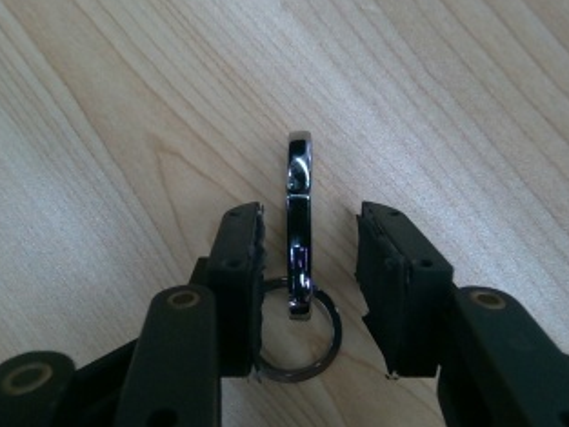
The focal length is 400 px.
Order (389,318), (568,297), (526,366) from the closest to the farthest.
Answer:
(526,366) < (389,318) < (568,297)

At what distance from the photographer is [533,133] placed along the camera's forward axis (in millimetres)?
114

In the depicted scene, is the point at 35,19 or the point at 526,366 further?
the point at 35,19

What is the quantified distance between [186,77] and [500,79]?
92 millimetres

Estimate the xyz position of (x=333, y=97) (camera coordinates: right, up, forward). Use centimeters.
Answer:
(1.4, 3.4, 11.6)

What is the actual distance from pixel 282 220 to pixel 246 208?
1.00 inches

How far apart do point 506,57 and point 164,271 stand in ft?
0.385

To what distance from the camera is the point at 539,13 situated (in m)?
0.115

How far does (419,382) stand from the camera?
0.112 metres

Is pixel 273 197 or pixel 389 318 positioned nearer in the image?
pixel 389 318

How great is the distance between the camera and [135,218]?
11.5 centimetres

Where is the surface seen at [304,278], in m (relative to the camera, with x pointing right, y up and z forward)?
(0.004, -0.014, 0.085)

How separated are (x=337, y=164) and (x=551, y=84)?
0.217 ft

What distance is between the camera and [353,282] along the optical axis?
0.372 ft

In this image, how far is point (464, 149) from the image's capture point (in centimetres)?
11.4

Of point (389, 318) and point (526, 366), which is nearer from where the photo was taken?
point (526, 366)

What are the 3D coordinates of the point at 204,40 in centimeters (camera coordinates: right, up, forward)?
(-2.4, 5.2, 11.7)

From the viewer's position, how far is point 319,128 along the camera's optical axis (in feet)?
0.378

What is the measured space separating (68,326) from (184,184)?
5.4 cm

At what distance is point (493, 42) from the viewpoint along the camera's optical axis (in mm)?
115

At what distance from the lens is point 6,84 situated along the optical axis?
11.8 cm

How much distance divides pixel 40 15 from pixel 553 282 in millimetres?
171

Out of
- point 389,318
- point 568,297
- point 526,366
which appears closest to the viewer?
point 526,366
